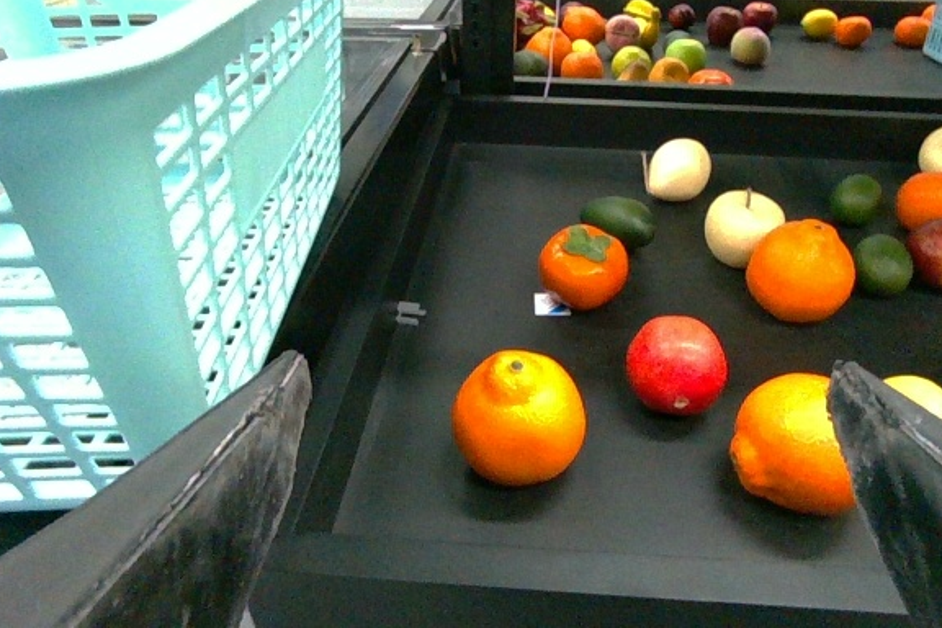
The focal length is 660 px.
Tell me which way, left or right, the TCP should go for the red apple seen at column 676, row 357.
right

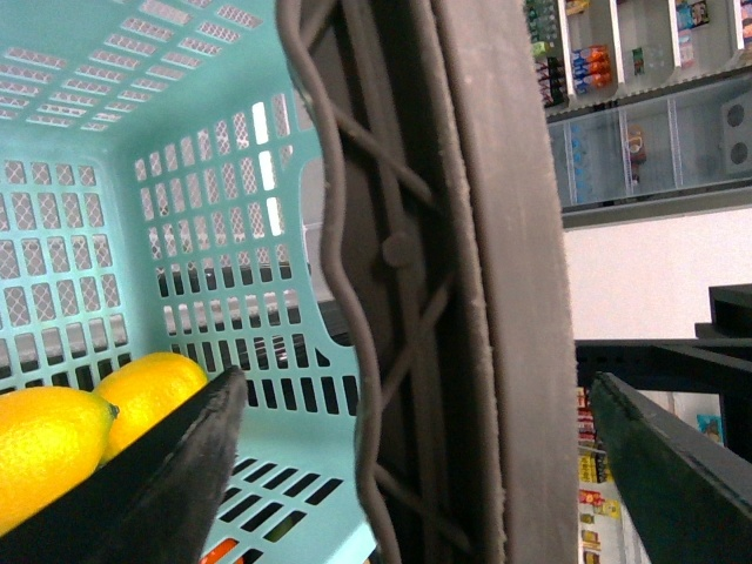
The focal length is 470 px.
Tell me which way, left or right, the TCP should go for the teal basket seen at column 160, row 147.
left

